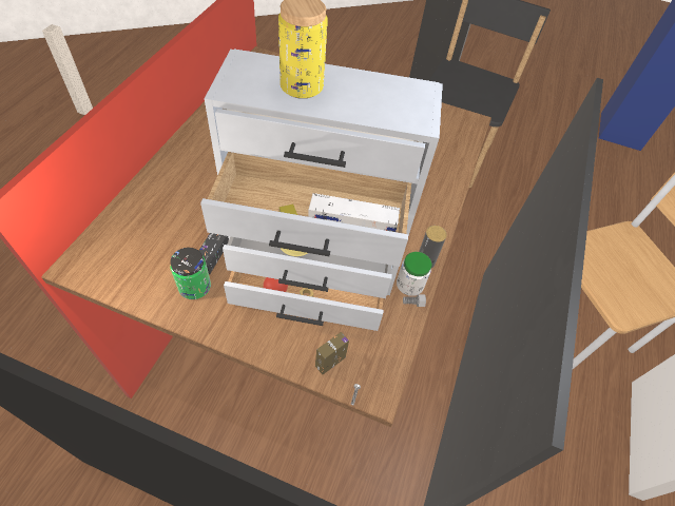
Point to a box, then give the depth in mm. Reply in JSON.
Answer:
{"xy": [353, 212], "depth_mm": 952}

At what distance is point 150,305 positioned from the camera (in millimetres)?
1209

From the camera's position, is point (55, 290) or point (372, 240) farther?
point (55, 290)

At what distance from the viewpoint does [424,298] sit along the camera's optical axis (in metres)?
1.24

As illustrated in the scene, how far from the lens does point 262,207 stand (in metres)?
0.99

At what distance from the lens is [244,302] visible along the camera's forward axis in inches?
46.82

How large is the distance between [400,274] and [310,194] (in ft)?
1.19

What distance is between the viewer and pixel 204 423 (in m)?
1.90

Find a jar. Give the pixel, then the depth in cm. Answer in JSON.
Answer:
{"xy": [302, 46], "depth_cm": 79.3}

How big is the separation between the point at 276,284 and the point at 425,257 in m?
0.38

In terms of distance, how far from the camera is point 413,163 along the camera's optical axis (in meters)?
0.89

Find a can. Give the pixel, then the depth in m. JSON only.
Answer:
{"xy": [434, 242], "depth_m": 1.234}

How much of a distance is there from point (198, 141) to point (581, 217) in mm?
1135

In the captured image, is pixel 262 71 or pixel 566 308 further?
pixel 566 308

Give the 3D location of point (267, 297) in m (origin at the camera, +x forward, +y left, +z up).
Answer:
(1.154, 0.166, -0.106)

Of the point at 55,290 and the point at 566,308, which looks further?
the point at 55,290

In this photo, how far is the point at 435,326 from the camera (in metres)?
2.23

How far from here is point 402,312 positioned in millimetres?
1250

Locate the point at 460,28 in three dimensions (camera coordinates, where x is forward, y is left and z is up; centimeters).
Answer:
(259.0, -65.3, 119.2)

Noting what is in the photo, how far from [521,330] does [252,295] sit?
726mm
